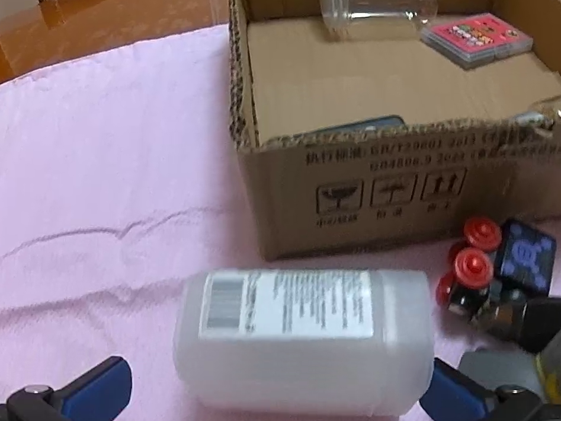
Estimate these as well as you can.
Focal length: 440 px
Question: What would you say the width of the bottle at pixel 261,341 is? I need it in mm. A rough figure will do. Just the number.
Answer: 47

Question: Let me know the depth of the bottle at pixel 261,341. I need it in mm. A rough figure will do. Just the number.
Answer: 133

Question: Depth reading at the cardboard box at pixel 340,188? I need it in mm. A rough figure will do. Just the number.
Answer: 180

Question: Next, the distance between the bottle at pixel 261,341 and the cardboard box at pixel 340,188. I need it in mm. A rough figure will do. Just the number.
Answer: 78

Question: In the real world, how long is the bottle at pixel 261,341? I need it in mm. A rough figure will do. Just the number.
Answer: 81

